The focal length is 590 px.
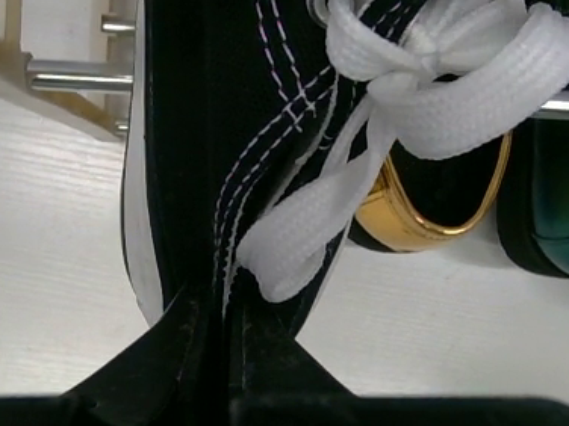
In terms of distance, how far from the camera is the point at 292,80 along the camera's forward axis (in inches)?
5.03

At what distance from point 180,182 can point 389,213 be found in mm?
157

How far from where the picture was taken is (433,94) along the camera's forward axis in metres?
0.113

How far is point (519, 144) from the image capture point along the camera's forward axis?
0.340 metres

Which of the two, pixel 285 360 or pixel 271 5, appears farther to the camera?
pixel 271 5

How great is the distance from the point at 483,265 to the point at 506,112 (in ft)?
1.004

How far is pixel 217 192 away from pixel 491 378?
12.98 inches

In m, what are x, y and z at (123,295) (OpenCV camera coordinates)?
(-0.103, 0.053, 0.374)

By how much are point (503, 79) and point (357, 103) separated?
0.093ft

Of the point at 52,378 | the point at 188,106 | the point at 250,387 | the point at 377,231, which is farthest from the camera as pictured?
the point at 52,378

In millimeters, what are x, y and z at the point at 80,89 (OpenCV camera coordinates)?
(-65, -39, 186)

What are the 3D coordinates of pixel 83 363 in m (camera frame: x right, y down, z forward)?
(-0.129, 0.097, 0.372)

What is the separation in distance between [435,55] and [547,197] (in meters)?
0.228

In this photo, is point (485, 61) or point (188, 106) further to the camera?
point (188, 106)

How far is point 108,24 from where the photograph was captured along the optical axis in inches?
13.19

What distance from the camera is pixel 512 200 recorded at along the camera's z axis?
13.68 inches

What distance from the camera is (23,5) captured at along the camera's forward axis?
360 millimetres

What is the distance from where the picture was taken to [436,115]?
113 mm

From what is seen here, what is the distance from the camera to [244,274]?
0.127m

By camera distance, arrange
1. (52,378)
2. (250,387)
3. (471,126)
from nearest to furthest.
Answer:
1. (250,387)
2. (471,126)
3. (52,378)

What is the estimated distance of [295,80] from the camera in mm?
127

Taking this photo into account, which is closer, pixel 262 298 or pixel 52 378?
pixel 262 298

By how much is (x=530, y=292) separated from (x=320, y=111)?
1.071 ft
